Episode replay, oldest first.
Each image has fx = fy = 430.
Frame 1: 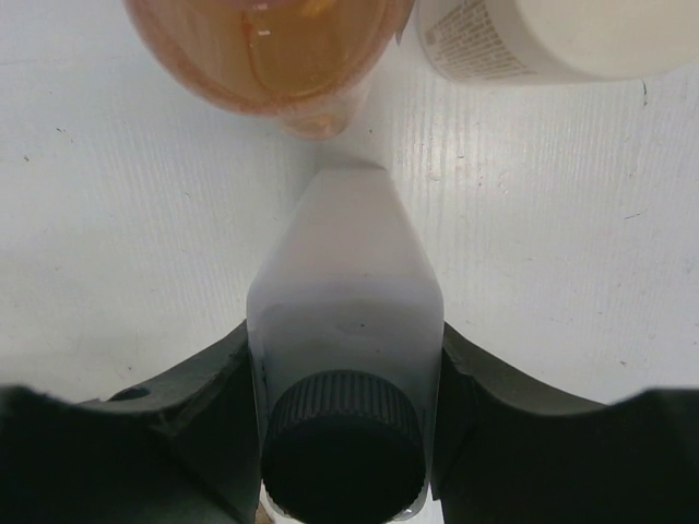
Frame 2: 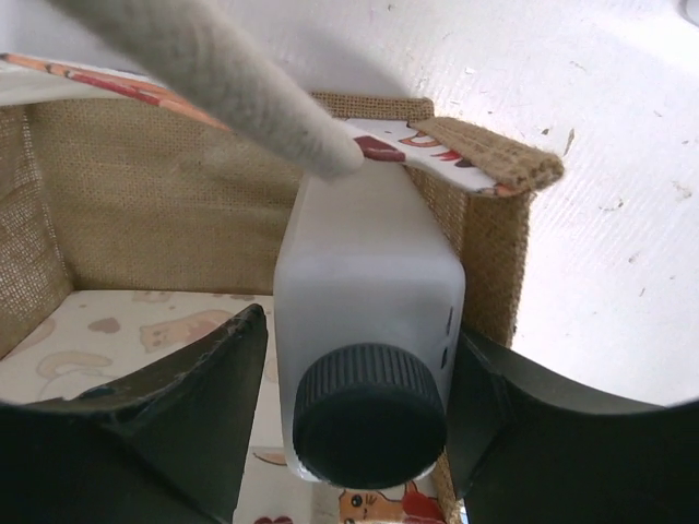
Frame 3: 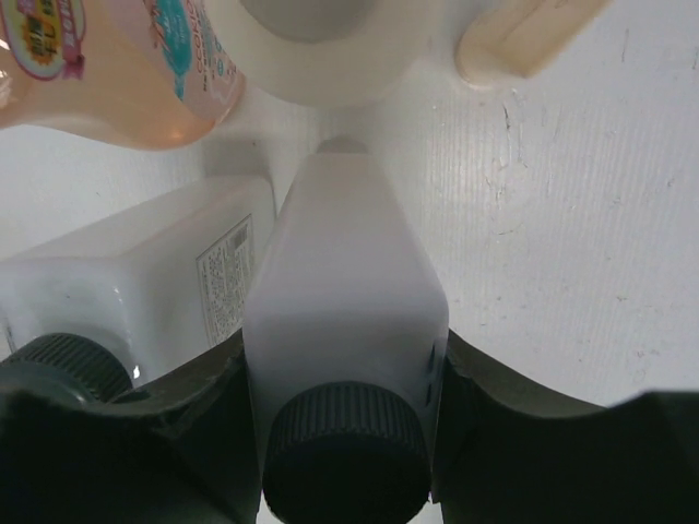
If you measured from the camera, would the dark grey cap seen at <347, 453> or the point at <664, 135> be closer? the dark grey cap seen at <347, 453>
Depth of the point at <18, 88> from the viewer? 3.9 inches
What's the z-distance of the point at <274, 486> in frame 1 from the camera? 3.5 inches
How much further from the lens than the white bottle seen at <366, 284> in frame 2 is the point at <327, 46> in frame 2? 4.7 inches
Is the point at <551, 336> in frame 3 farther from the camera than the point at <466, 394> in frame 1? yep
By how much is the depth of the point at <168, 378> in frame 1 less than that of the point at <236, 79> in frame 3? 5.6 inches
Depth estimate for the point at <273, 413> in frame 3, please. 3.9 inches
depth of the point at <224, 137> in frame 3 10.0 inches
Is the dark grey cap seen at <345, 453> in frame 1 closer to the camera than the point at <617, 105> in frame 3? yep
